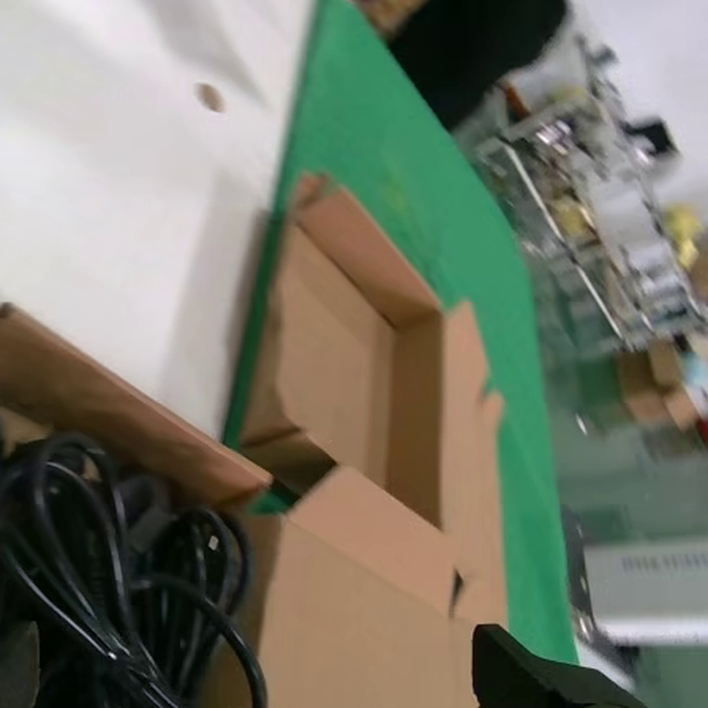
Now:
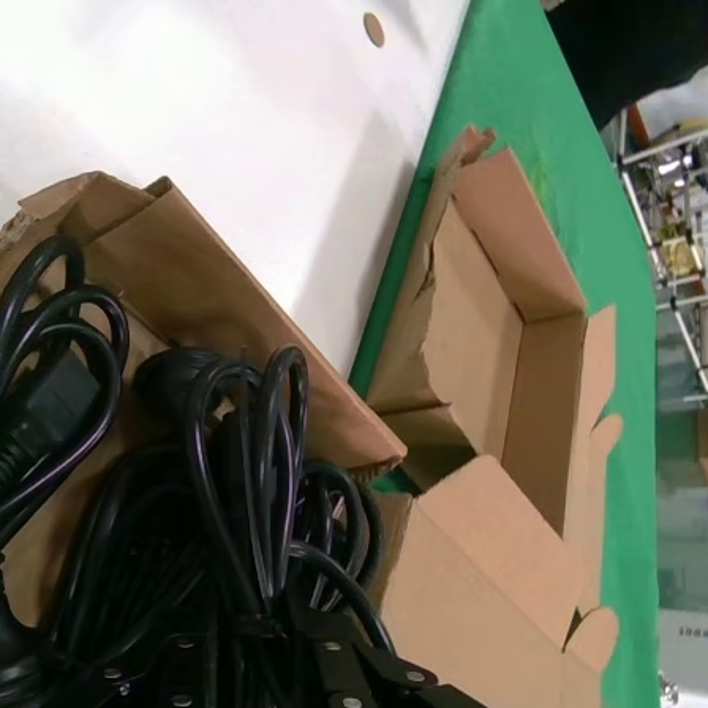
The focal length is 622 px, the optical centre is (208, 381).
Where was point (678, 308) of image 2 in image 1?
[581, 265]
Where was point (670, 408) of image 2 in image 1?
[592, 357]
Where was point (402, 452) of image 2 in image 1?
[266, 479]
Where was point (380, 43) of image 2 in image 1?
[218, 109]
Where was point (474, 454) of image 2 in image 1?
[337, 466]
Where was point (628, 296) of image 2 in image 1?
[501, 280]
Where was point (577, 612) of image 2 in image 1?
[461, 580]
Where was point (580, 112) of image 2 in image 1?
[430, 122]
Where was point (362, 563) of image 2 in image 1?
[238, 581]
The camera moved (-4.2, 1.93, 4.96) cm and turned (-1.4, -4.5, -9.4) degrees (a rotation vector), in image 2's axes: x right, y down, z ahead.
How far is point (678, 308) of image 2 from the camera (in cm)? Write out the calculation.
Same point in image 1: (581, 265)
Lens distortion: too large to triangulate
Estimated depth ≈ 439.7 cm
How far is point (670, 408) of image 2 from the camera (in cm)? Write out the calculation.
Same point in image 1: (592, 357)
Lens distortion: too large to triangulate
Estimated depth ≈ 412.9 cm
